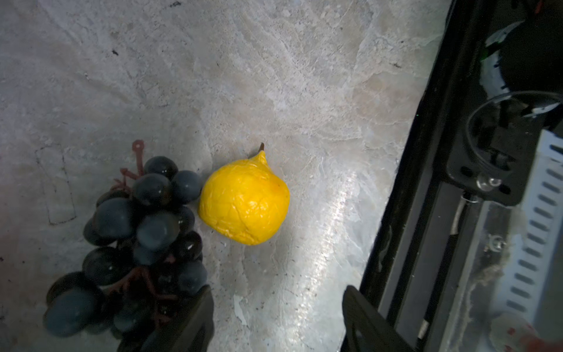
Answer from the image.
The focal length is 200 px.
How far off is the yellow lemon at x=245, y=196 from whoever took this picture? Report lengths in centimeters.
10.3 cm
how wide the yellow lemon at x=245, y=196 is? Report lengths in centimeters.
4.9 cm
